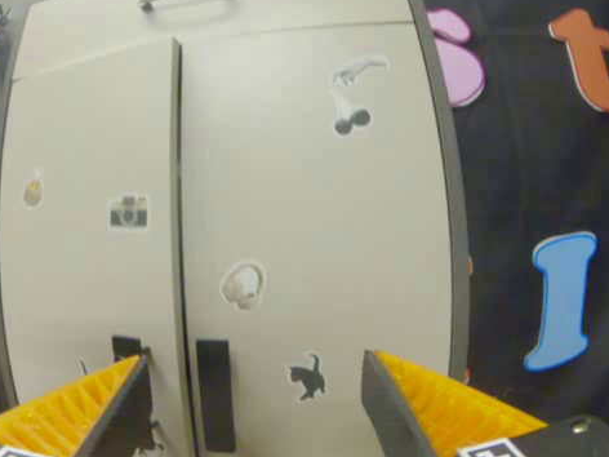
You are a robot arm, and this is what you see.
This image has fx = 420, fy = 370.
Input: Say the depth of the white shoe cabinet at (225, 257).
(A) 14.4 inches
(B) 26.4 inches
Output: (A) 14.4 inches
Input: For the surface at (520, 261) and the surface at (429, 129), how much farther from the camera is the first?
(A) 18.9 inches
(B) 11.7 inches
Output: (B) 11.7 inches
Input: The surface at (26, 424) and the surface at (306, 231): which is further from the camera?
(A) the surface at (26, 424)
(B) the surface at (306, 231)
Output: (B) the surface at (306, 231)
